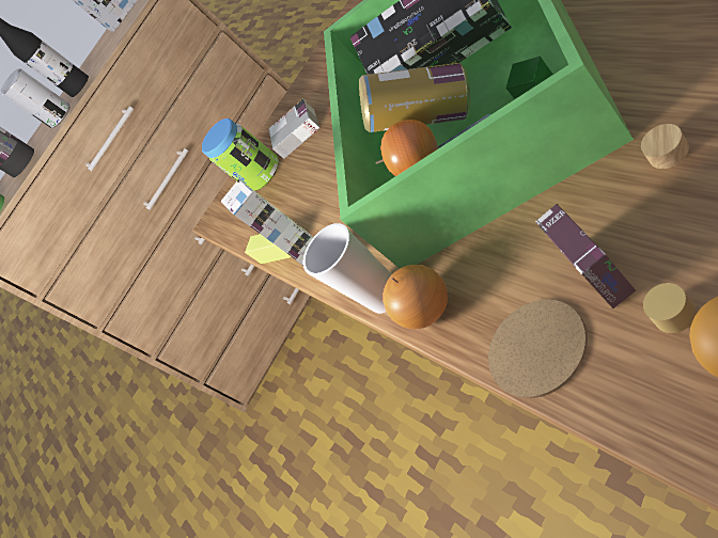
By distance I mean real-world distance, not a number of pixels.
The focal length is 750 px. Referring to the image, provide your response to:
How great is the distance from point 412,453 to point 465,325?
825 mm

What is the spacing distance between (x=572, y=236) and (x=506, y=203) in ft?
0.537

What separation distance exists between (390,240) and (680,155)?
1.047ft

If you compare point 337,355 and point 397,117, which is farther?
point 337,355

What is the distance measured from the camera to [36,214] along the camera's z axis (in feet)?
5.125

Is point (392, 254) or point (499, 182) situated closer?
point (499, 182)

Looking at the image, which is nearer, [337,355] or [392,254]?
[392,254]

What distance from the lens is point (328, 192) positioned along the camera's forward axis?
3.611 feet

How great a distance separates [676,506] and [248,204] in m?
0.832

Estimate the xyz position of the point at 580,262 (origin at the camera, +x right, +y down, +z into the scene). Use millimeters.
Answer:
(196, -6, 659)

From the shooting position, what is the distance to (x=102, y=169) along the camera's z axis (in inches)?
64.04

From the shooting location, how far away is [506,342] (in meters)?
0.749

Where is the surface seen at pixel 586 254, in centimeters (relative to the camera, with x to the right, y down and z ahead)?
(20.1, -1.3, 65.9)

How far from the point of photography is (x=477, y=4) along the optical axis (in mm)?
877

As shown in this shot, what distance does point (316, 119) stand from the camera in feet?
4.031

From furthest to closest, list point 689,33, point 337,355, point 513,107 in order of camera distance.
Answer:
point 337,355 > point 689,33 > point 513,107

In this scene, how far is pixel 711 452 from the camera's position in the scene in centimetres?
57.5

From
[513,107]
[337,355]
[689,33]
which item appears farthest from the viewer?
[337,355]

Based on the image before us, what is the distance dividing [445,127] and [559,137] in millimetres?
248

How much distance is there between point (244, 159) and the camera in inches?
46.66

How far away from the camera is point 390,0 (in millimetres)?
1060

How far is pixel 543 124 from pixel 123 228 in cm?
117.1

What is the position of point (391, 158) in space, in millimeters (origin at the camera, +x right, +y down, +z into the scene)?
(36, -123, 832)
